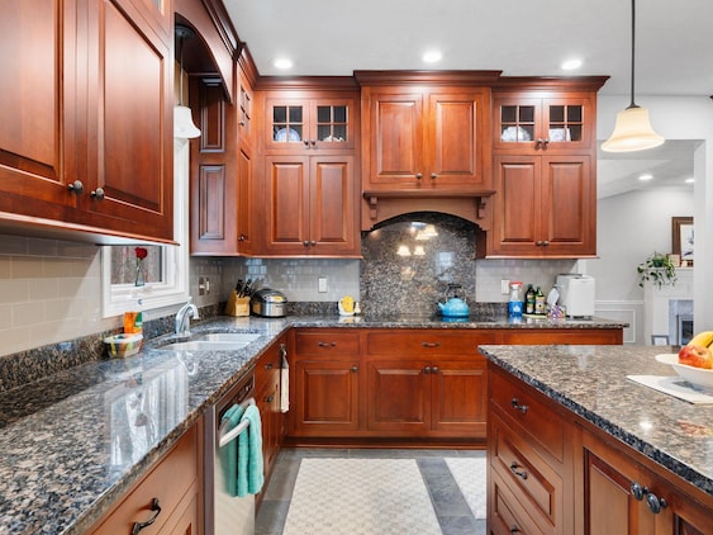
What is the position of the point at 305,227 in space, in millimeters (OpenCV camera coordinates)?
(-397, -310, 3305)

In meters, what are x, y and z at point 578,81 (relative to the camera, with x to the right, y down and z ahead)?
(1.68, -1.41, 3.33)

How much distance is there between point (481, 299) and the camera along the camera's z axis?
367cm

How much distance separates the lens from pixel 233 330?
8.46 feet

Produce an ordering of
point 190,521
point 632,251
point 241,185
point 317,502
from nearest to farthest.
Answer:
1. point 190,521
2. point 317,502
3. point 241,185
4. point 632,251

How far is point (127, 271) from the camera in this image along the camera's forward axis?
2.05 metres

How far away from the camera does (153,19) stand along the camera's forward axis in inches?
54.8

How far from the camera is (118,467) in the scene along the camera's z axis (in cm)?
74

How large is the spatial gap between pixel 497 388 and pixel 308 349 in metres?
1.51

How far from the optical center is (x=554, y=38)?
275cm

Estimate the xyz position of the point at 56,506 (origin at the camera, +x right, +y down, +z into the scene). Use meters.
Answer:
(-0.44, 0.35, 0.61)

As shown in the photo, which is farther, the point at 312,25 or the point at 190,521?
the point at 312,25

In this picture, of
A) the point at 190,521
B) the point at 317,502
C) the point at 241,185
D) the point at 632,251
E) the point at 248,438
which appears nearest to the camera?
the point at 190,521

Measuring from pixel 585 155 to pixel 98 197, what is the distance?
3.40 meters

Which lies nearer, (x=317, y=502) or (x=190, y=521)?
(x=190, y=521)

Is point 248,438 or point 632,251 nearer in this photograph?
point 248,438

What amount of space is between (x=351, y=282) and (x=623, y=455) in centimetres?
271

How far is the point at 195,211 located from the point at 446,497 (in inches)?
90.1

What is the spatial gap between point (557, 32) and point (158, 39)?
7.79ft

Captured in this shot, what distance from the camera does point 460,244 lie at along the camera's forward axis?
367cm

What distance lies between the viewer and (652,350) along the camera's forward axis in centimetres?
189

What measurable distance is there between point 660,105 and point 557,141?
3.57ft

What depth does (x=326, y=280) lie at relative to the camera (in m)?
3.62
